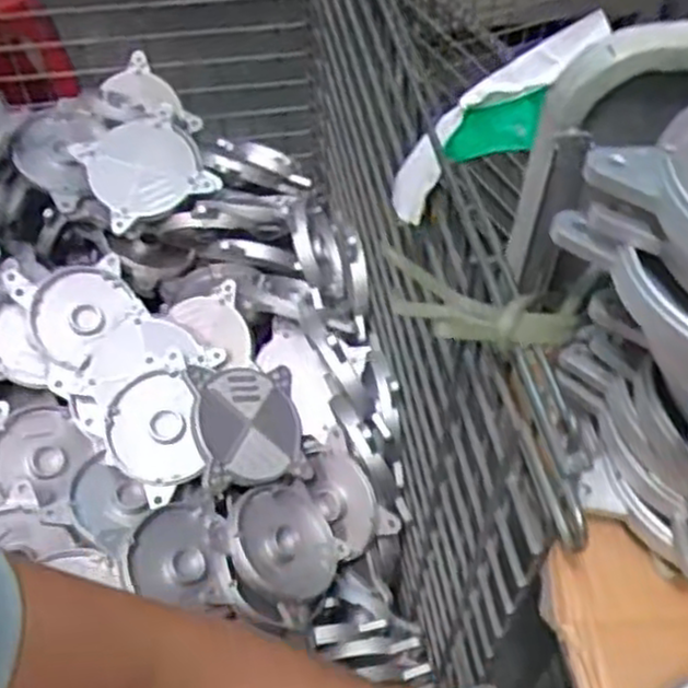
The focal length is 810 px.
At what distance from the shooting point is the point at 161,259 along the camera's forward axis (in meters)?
1.114

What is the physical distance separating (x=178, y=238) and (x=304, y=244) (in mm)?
203

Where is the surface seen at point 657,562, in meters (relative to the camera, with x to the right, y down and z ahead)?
(0.180, 0.126, 0.460)

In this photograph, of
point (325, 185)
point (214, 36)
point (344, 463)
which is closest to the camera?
point (344, 463)

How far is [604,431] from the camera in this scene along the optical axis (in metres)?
0.486

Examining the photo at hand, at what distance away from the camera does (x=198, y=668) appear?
346 mm

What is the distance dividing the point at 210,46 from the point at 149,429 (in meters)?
0.600

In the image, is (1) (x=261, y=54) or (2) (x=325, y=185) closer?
(1) (x=261, y=54)

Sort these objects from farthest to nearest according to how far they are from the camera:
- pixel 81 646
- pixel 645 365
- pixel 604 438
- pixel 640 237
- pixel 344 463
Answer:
pixel 344 463 → pixel 604 438 → pixel 645 365 → pixel 640 237 → pixel 81 646

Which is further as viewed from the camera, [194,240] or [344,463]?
[194,240]

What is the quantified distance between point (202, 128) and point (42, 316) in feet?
1.321

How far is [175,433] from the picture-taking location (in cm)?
93.1

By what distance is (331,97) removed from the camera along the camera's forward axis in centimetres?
119.5

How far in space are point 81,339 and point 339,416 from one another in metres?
0.359

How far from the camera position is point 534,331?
0.468 m

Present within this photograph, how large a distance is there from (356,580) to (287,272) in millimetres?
405

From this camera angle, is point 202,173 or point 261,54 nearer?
point 202,173

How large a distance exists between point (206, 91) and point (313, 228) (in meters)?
0.356

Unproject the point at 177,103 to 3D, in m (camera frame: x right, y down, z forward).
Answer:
(-0.244, -0.353, 1.186)

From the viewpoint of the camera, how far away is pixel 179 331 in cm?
101.3

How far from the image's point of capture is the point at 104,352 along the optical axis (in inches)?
39.69

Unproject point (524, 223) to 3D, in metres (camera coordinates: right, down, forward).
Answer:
(0.111, -0.074, 0.496)

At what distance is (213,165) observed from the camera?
1060mm
